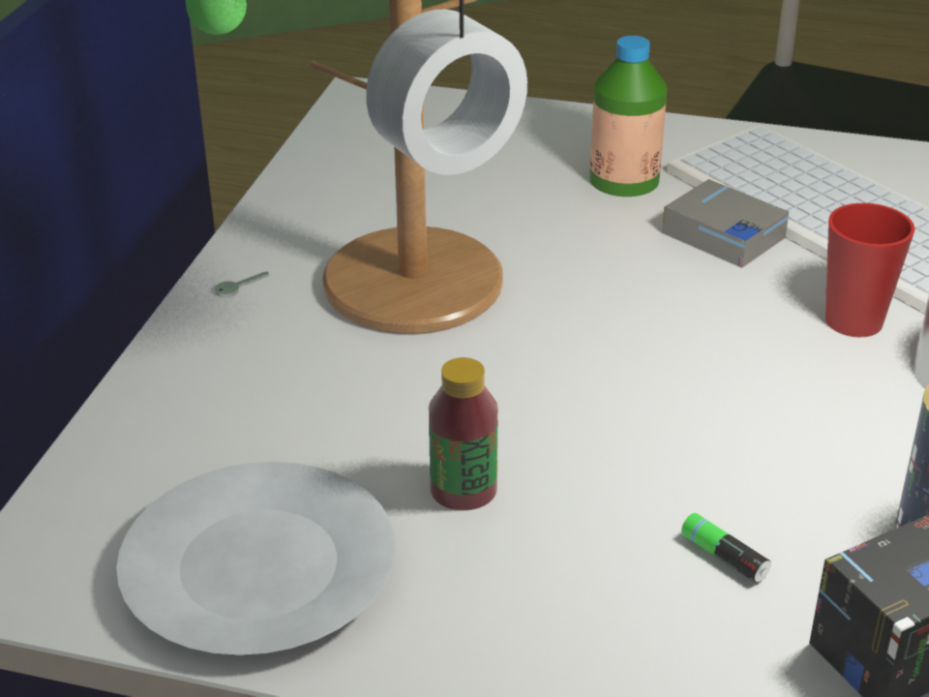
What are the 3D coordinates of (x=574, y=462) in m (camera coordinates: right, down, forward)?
(0.082, 0.085, 1.115)

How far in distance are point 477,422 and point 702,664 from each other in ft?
0.727

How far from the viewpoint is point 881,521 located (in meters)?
1.061

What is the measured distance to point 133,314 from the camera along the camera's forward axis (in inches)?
64.99

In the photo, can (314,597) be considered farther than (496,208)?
No

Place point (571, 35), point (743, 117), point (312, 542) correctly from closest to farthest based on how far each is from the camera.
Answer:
point (312, 542)
point (743, 117)
point (571, 35)

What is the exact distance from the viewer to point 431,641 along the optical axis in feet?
3.180

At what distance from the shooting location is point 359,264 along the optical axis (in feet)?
4.311

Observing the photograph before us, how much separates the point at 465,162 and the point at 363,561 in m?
0.293

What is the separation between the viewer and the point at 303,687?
3.076 ft

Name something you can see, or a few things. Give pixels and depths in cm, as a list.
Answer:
- key (234,287): 130.4 cm
- cup (864,265): 119.5 cm

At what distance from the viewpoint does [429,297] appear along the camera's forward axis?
127.1 cm

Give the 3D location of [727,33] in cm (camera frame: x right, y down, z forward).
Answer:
(67.1, -80.4, 380.2)

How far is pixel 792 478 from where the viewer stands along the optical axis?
1.099m

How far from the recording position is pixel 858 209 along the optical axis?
1235 millimetres

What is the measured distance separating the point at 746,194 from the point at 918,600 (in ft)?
1.951

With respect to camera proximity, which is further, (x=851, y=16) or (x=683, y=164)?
(x=851, y=16)

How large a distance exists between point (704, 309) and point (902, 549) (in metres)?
0.392
